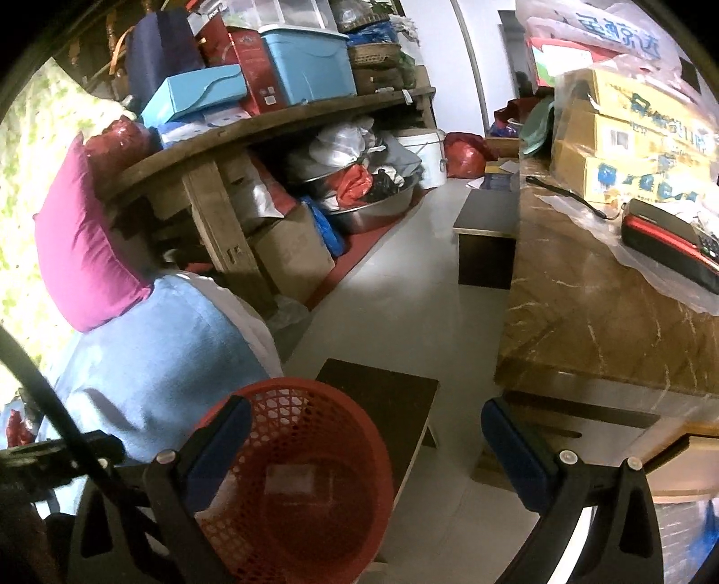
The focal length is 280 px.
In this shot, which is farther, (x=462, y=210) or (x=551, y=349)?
(x=462, y=210)

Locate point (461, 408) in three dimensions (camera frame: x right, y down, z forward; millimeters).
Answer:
(220, 208, 573)

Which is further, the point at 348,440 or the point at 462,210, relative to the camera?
the point at 462,210

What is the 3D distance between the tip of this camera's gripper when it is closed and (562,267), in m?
0.154

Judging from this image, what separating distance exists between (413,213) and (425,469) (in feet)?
3.954

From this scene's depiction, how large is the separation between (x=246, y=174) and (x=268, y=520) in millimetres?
803

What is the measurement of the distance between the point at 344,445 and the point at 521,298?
0.251 m

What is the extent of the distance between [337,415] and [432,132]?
65.86 inches

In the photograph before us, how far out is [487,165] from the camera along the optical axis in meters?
1.439

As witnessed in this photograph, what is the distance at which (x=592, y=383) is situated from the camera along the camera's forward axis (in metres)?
0.110

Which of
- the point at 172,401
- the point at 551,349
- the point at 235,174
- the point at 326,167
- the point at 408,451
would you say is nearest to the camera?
the point at 551,349

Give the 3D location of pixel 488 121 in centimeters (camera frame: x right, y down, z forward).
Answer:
(93.5, -147.0, 153.2)

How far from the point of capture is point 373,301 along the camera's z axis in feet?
3.001

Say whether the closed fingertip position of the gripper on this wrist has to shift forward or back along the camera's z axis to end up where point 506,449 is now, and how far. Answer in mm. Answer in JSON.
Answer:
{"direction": "back", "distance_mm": 49}

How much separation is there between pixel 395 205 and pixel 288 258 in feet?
2.044

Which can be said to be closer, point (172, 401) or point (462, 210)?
point (172, 401)

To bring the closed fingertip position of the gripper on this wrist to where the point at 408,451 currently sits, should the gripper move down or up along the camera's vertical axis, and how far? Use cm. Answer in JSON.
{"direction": "down", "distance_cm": 13.6}

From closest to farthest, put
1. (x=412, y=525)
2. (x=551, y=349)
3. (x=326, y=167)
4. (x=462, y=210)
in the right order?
(x=551, y=349), (x=412, y=525), (x=462, y=210), (x=326, y=167)

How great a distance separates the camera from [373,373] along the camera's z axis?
0.426m

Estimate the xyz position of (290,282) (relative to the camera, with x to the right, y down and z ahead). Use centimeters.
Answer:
(-24.9, -11.5, 90.8)

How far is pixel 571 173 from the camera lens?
8.55 inches

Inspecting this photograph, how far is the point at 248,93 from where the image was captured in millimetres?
517

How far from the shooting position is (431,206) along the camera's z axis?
4.448 ft

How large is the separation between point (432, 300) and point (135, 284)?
0.799 metres

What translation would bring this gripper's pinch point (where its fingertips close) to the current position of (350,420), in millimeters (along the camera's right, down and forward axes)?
(-14, 63, 122)

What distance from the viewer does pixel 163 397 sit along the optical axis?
25.1 centimetres

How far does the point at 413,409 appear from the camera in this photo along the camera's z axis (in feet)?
1.198
